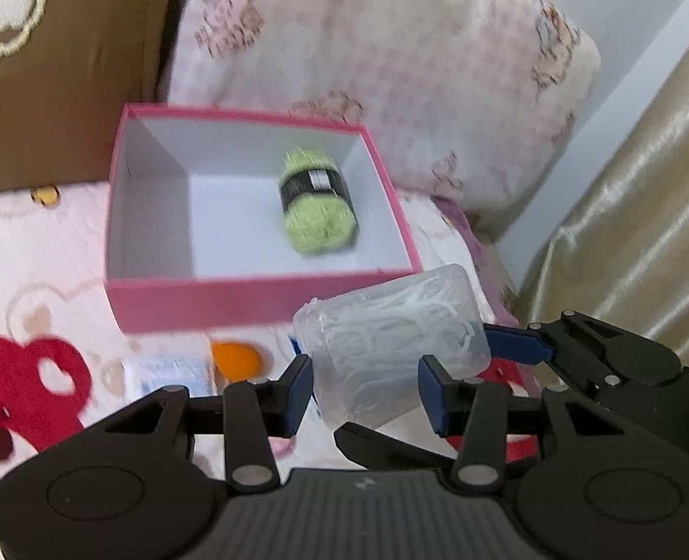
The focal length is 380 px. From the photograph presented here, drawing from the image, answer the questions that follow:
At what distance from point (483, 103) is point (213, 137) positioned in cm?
34.9

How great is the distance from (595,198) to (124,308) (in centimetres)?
73.0

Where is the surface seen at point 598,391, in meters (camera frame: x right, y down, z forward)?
(0.108, 0.048, 0.133)

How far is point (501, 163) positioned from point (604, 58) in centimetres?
43.0

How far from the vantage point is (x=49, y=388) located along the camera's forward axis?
0.266 metres

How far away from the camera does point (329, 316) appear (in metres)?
0.157

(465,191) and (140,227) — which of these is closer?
(140,227)

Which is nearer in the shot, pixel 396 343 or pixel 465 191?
pixel 396 343

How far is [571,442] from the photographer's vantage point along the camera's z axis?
0.200 feet

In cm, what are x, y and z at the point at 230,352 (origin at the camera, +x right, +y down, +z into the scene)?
(-10.2, 6.5, 33.2)

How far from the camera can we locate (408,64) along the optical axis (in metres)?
0.396

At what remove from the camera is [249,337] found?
378 millimetres

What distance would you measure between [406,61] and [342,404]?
0.395 m

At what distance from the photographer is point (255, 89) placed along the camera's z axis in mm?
371

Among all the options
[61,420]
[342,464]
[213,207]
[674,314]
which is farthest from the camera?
[674,314]

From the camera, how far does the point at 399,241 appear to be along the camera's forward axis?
1.288ft

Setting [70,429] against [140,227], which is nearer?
[70,429]

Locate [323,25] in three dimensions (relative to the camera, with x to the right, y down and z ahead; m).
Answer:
(-0.024, -0.259, 0.330)

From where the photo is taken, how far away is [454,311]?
6.95 inches

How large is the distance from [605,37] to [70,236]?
96.4cm

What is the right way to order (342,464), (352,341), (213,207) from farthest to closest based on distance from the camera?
1. (213,207)
2. (342,464)
3. (352,341)

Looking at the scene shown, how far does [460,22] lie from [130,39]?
1.168 ft

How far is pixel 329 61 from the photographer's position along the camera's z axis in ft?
1.211
